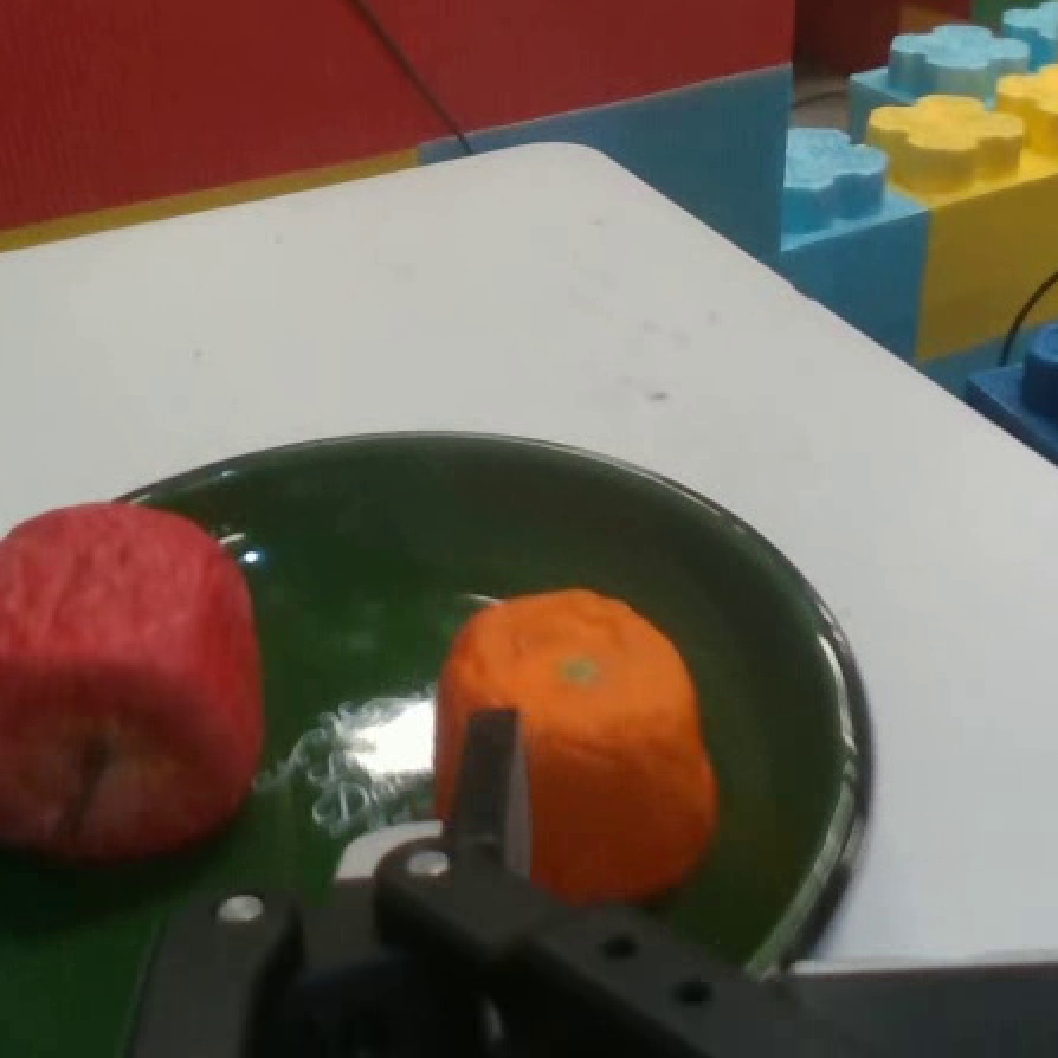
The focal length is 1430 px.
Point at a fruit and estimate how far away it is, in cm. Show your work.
Position in the image: (98, 680)
Edge pixels: (93, 505), (93, 857)
Size in the image = 857 − 505 = 352 px
Physical size ≈ 7.9 cm
Depth = focal length × physical size ÷ size in the image = 1430 × 7.9 ÷ 352 = 32.1 cm
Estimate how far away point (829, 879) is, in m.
0.280
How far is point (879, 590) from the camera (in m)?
0.402
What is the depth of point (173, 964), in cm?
11.9
